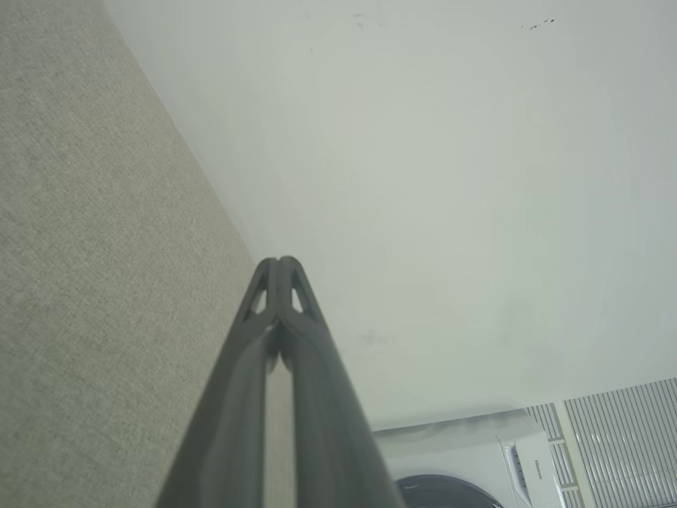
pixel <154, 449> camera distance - 195 mm
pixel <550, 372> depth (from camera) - 1075 mm
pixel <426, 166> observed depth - 649 mm
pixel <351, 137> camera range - 602 mm
